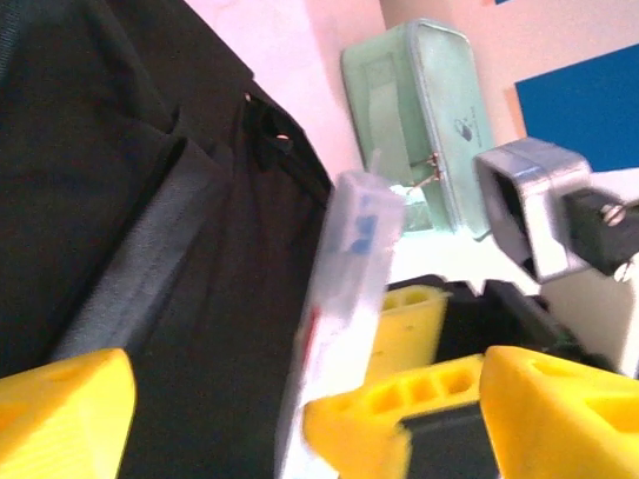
Prompt: If this photo were flipped horizontally, which side would the pouch at pixel x=423, y=119 be on, right or left?
Response: Left.

Prompt: If the photo were rotated 360 degrees, which side would the pouch at pixel x=423, y=119 end up on, right or left?
Response: Right.

Prompt: Which side of the backpack at pixel x=50, y=130 would you tap to send it toward the middle of the picture, left or right?
Response: Left.

